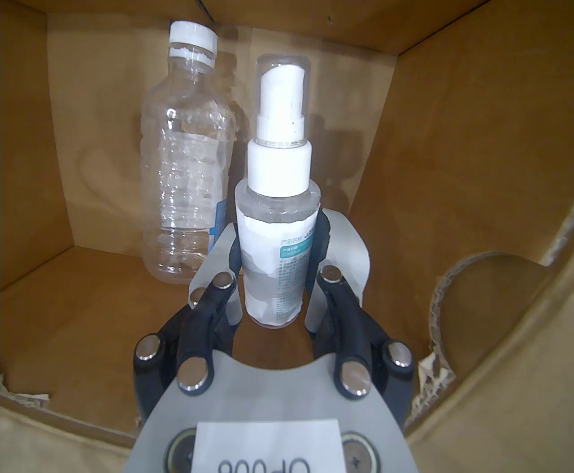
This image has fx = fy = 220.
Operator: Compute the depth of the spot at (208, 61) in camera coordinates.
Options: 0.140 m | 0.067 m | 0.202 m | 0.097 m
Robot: 0.140 m
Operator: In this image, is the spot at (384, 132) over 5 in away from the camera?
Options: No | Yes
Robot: Yes
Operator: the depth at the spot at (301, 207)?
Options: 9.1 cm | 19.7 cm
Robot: 9.1 cm
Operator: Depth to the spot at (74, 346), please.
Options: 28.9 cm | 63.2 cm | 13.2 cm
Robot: 13.2 cm
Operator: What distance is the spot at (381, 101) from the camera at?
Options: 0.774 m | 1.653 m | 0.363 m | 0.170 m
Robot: 0.170 m
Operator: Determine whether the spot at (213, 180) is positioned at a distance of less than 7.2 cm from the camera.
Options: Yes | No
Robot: No
